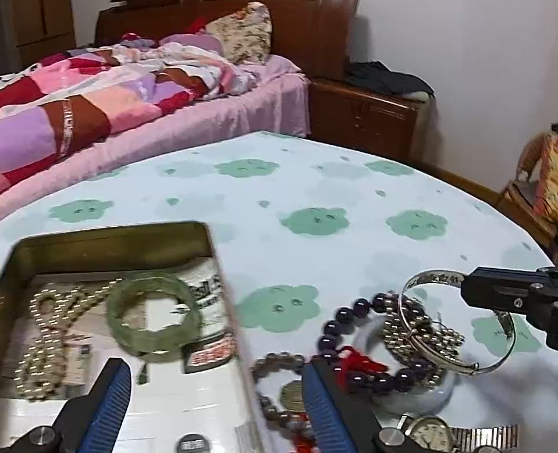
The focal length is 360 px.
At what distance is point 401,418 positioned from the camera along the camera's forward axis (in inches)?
6.75

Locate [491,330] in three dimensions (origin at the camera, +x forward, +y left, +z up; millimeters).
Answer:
(238, -172, -73)

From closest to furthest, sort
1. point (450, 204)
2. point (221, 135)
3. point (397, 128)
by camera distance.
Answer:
point (450, 204), point (221, 135), point (397, 128)

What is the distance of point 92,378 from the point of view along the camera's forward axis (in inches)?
6.95

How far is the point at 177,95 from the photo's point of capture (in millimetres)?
1156

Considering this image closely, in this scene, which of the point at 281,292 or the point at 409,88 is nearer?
the point at 281,292

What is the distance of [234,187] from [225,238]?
8.6cm

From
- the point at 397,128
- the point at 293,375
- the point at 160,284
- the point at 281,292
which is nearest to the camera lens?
the point at 293,375

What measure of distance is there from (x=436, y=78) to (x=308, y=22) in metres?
0.699

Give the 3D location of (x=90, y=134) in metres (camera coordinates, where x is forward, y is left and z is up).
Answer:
(0.858, 0.498, 0.266)

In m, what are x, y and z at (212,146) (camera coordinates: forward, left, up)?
(0.458, 0.085, 0.107)

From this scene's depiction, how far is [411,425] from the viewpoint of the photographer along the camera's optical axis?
163 mm

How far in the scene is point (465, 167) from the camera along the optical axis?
1764 mm

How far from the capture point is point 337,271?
0.934 feet

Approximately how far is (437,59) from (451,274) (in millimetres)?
1801

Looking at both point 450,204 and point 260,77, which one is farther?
point 260,77

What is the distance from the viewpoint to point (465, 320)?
24.8 cm

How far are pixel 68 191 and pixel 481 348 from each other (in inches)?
16.79

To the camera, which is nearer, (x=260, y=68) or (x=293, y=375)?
(x=293, y=375)

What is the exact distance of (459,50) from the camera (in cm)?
148.5

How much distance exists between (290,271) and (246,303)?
0.159 ft

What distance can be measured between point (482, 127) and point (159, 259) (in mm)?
1875

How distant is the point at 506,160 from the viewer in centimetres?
160.9
